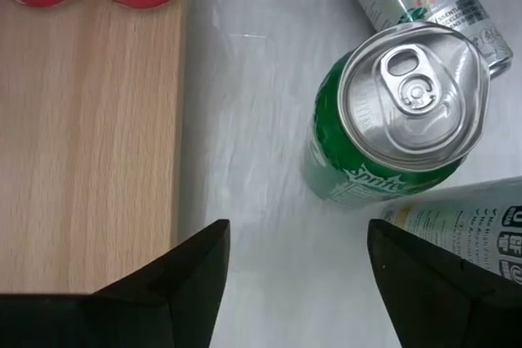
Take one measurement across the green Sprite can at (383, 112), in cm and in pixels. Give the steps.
True span ≈ 5.5 cm
Endpoints: (317, 98), (481, 134)
Span in pixels = sqrt((481 - 317)^2 + (134 - 98)^2) = 168 px
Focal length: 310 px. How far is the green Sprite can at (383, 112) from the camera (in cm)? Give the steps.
Distance from the camera = focal length * true span / span in pixels = 310 * 5.5 / 168 = 10.1 cm
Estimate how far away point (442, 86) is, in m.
0.103
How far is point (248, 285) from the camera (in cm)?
21.8
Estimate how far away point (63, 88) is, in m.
0.194
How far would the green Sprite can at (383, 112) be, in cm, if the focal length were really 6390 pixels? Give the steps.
Distance from the camera = focal length * true span / span in pixels = 6390 * 5.5 / 168 = 209.2 cm
